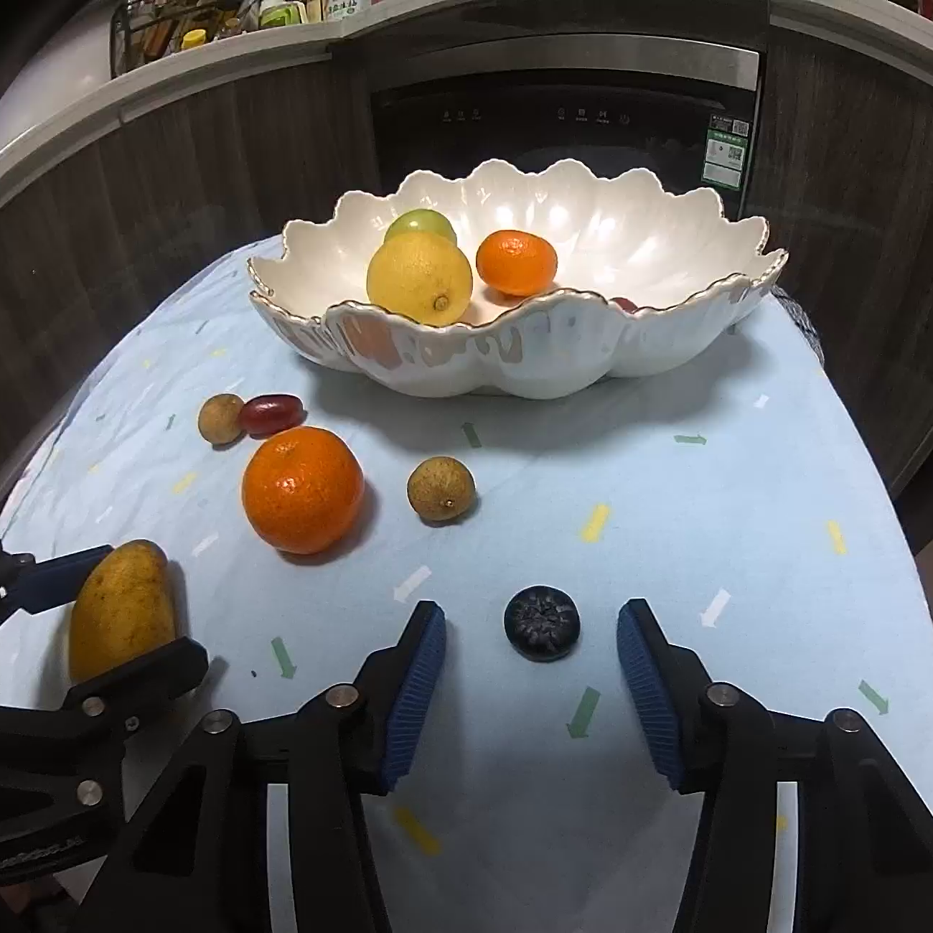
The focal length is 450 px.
Operator: How far off is the small orange from whoever took this picture? Roughly is fine.
Robot: 22 centimeters
Operator: Before the grasp: does the blueberry fit within a 1 centimeter grip aperture? Write 1 for yes and 0 for no.
Robot: 0
Operator: What's the camera's distance to the blueberry? Roughly is fine.
Robot: 12 centimeters
